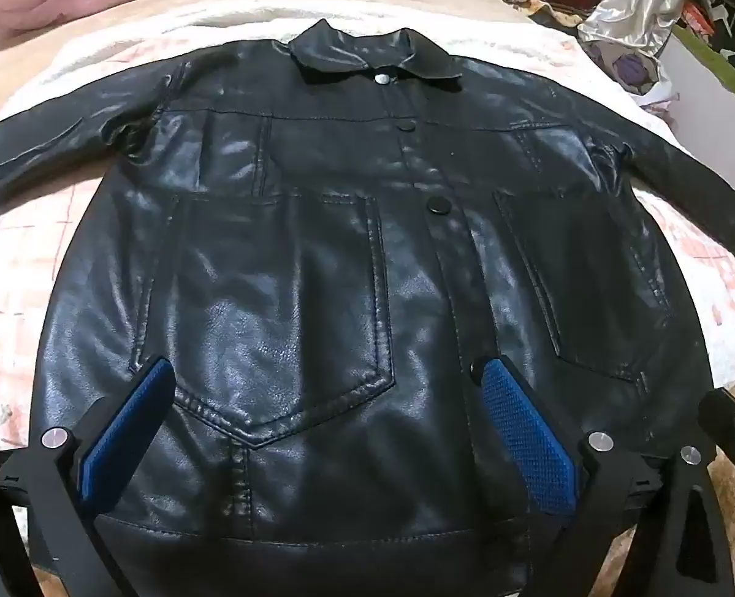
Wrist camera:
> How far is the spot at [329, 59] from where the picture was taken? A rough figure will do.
13 inches
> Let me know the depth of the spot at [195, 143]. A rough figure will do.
9 inches
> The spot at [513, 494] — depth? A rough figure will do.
6 inches
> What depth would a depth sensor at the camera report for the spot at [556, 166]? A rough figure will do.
12 inches
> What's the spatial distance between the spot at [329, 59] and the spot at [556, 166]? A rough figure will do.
10 inches
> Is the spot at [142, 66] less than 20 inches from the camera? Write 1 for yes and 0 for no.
1
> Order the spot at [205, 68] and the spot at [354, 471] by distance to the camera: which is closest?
the spot at [354, 471]
